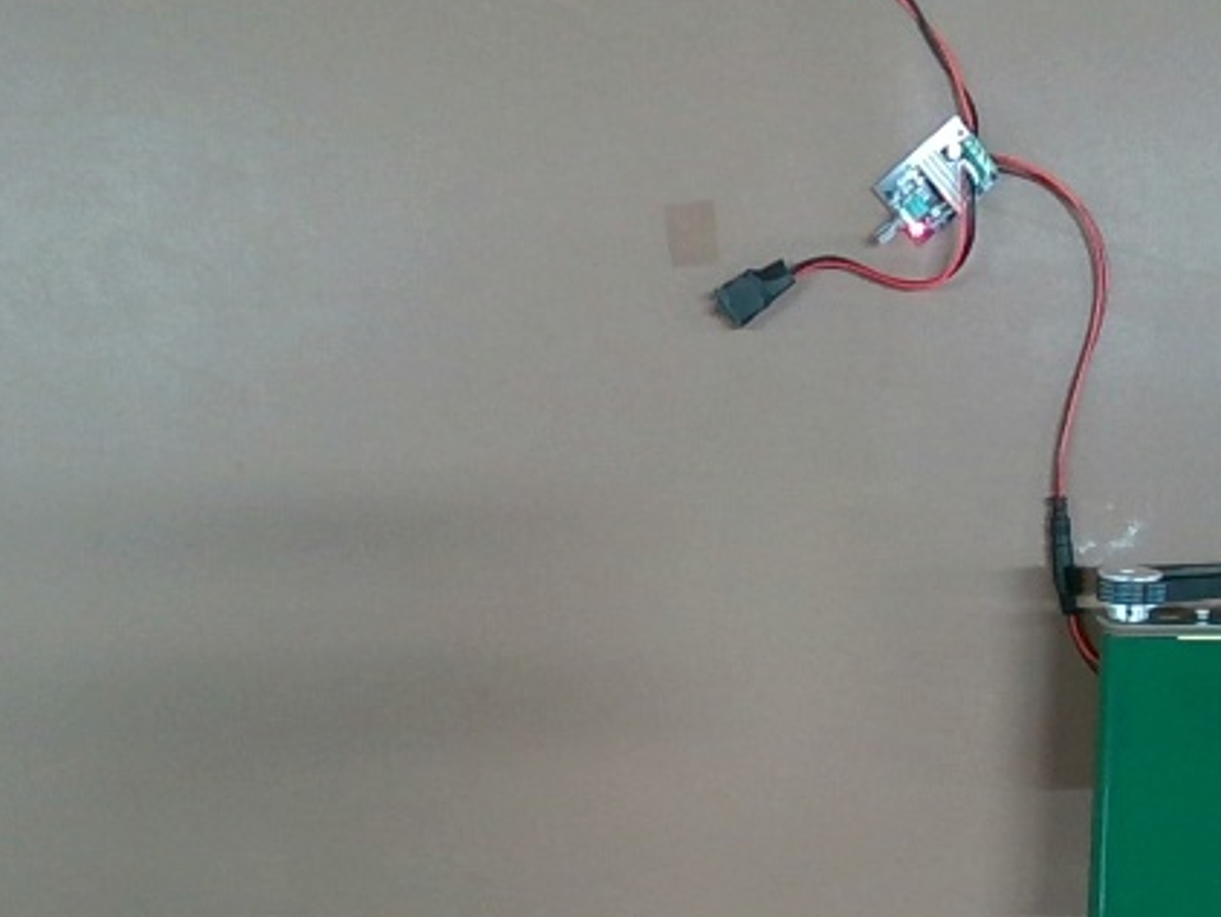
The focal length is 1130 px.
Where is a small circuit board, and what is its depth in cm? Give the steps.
Pixel: (950, 166)
Edges: (881, 226), (980, 145)
Size in the image = √((980 - 881)² + (226 - 145)²) = 128 px
Physical size ≈ 5.8 cm
Depth = focal length × physical size / size in the image = 1130 × 5.8 / 128 = 51.2 cm
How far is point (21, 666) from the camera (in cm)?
57.5
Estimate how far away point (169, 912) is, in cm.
59.7
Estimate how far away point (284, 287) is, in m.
0.54
